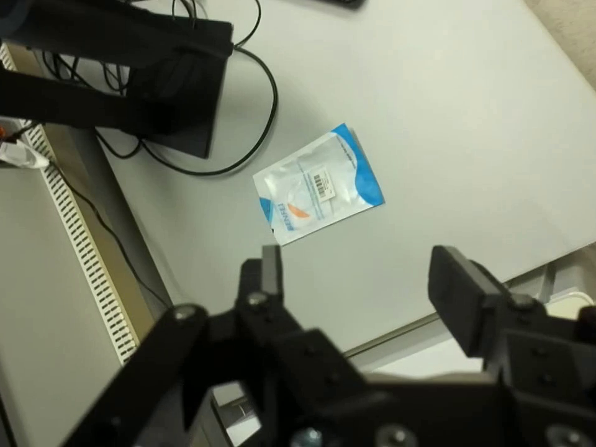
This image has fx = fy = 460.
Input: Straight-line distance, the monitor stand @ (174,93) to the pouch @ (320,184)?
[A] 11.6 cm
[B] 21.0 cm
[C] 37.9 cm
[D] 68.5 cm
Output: C
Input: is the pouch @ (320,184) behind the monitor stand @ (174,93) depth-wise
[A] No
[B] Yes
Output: A
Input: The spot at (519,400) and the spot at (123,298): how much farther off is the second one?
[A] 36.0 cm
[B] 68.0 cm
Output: B
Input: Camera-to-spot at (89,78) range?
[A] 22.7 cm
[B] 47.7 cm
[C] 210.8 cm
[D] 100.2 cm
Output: D
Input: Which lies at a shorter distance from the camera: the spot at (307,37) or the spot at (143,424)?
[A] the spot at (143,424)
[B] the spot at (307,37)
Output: A
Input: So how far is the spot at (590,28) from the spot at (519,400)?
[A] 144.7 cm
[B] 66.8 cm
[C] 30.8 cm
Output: A
